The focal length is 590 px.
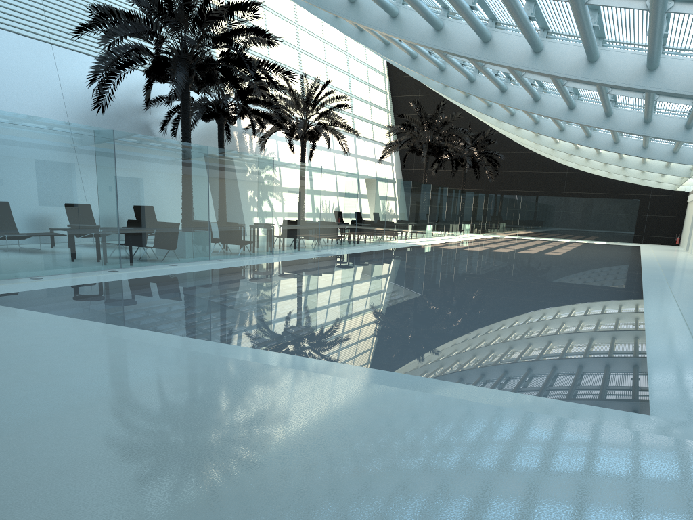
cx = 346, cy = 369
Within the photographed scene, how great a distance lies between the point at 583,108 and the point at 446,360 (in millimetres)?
12812

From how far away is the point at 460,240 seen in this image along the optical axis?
105ft

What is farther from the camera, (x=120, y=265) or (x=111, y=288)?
(x=120, y=265)

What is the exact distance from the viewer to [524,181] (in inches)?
1565

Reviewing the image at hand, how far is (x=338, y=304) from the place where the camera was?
9262 millimetres

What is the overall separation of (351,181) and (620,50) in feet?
38.9

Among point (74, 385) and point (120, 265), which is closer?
point (74, 385)

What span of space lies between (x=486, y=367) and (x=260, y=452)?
10.1ft

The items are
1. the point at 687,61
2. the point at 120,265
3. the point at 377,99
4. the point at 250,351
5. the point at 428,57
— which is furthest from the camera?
the point at 377,99

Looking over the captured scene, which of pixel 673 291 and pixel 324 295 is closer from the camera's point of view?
pixel 324 295

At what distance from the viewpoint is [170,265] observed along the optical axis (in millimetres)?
13066

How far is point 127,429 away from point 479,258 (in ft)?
58.0

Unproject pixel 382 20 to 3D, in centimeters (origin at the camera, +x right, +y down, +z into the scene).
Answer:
(69, -677, 1145)

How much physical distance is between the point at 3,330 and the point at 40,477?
154 inches

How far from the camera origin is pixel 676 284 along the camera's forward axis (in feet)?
46.3

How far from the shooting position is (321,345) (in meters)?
6.49

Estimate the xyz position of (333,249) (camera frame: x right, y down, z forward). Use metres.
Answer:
(-0.45, -4.10, 20.11)

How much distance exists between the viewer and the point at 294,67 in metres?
30.3

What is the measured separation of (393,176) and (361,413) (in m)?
40.1

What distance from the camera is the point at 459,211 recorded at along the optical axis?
111 ft

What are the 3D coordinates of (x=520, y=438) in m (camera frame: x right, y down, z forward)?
(1.17, 0.46, 3.96)

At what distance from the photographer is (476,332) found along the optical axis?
763cm

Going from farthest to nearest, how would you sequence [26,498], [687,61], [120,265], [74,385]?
1. [120,265]
2. [687,61]
3. [74,385]
4. [26,498]
